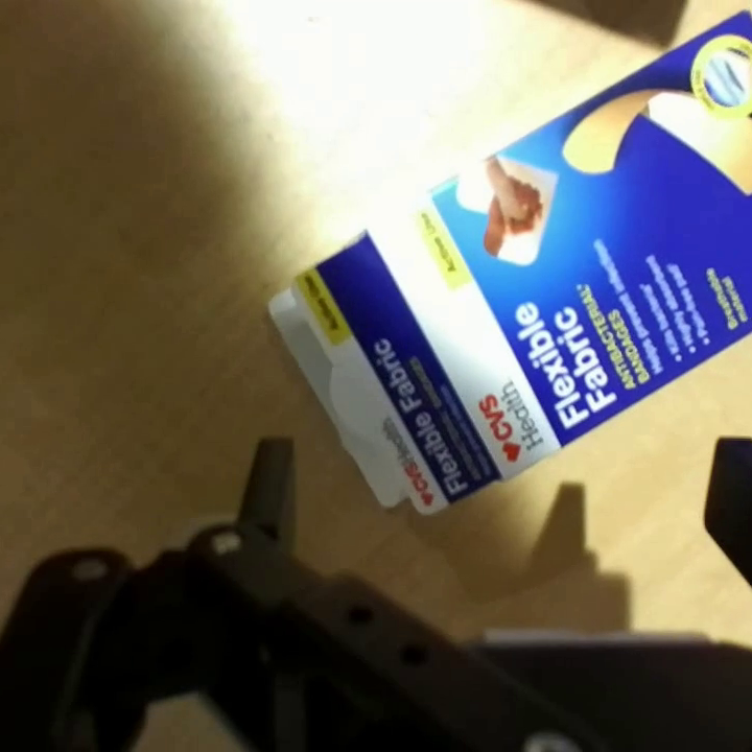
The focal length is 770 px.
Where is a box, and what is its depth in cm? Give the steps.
Pixel: (518, 304)
Opposite edges: (501, 150), (643, 398)
Span in the image = √((643 - 501)² + (398 - 150)²) = 286 px
Physical span ≈ 6.9 cm
Depth = focal length × physical span / span in the image = 770 × 6.9 / 286 = 18.6 cm
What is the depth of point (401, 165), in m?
0.20
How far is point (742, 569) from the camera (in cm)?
14.5
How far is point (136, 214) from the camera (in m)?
0.20
